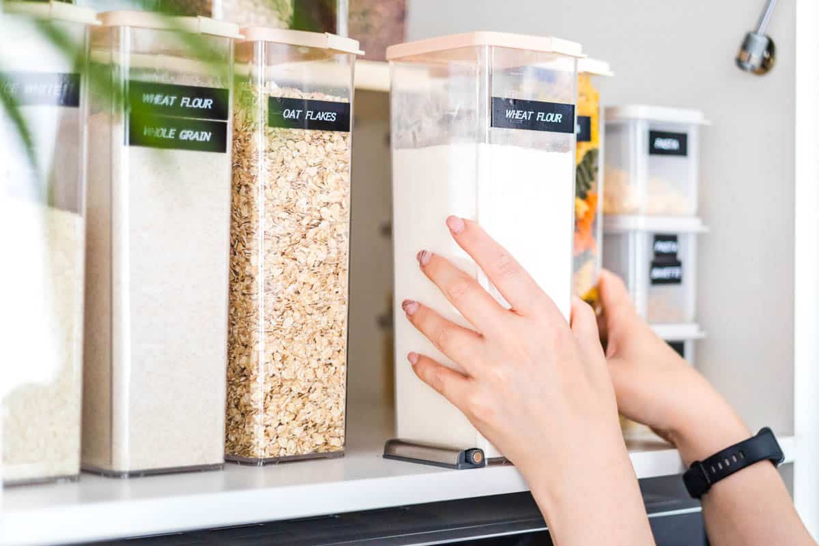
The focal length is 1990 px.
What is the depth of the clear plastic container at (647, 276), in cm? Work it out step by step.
Endpoints: (653, 216), (653, 324)
True span ≈ 8.4 cm
Span in pixels = 324 − 216 = 108 px
Distance from the camera = focal length × true span ÷ span in pixels = 1990 × 8.4 ÷ 108 = 154.8 cm
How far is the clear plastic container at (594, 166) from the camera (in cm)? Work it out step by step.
Endpoints: (596, 59), (582, 299)
True span ≈ 17.8 cm
Span in pixels = √((596 − 582)² + (299 − 59)²) = 240 px
Distance from the camera = focal length × true span ÷ span in pixels = 1990 × 17.8 ÷ 240 = 147.6 cm
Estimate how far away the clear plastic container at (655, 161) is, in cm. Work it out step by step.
Endpoints: (655, 106), (655, 215)
True span ≈ 8.5 cm
Span in pixels = 215 − 106 = 109 px
Distance from the camera = focal length × true span ÷ span in pixels = 1990 × 8.5 ÷ 109 = 155.2 cm
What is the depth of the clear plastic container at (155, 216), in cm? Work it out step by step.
Endpoints: (155, 14), (146, 472)
True span ≈ 27.9 cm
Span in pixels = √((155 − 146)² + (472 − 14)²) = 458 px
Distance from the camera = focal length × true span ÷ span in pixels = 1990 × 27.9 ÷ 458 = 121.2 cm
